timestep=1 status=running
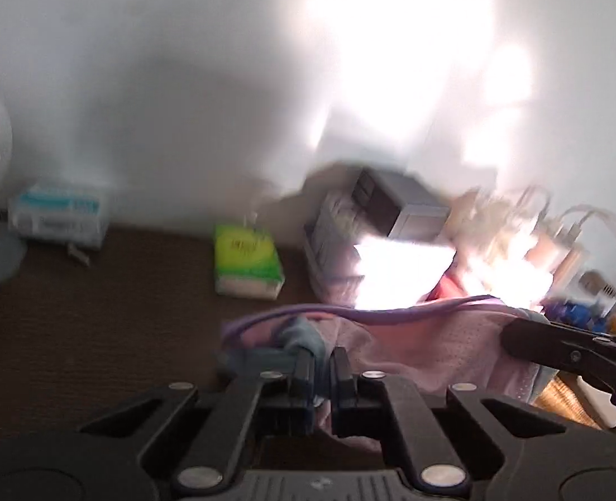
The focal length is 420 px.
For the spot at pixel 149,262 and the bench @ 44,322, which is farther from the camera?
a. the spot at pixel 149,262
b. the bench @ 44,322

a. the spot at pixel 149,262

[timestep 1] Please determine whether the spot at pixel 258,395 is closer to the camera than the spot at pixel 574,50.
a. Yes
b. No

a. Yes

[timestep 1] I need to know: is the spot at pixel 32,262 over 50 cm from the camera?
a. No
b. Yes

a. No

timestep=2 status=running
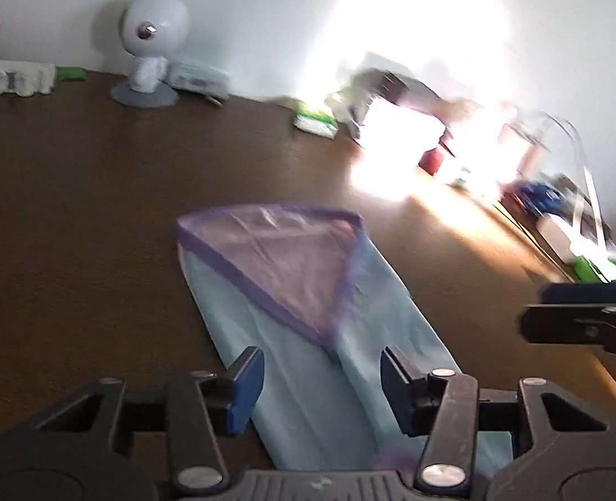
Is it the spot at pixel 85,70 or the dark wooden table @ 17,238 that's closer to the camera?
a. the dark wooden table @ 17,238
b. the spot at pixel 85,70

a. the dark wooden table @ 17,238

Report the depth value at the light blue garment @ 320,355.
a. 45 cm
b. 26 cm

b. 26 cm

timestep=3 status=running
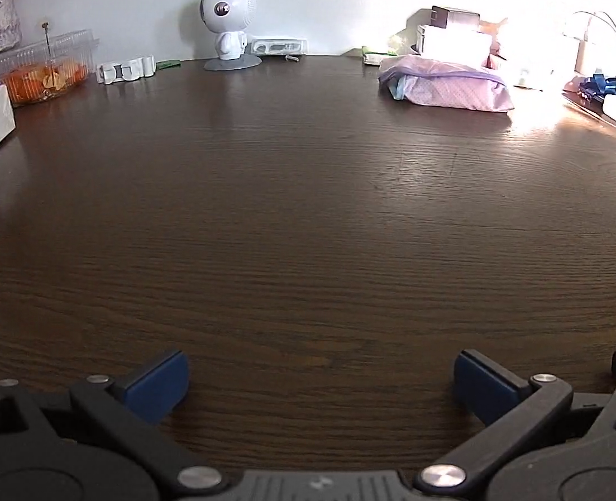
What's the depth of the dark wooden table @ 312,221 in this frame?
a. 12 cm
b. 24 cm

b. 24 cm

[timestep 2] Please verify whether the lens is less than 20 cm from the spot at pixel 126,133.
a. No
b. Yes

a. No

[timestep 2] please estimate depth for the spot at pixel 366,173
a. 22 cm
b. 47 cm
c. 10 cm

b. 47 cm

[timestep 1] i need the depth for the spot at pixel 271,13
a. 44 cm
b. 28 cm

b. 28 cm

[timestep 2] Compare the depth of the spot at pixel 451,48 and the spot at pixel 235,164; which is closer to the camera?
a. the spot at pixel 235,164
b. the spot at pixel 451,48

a. the spot at pixel 235,164

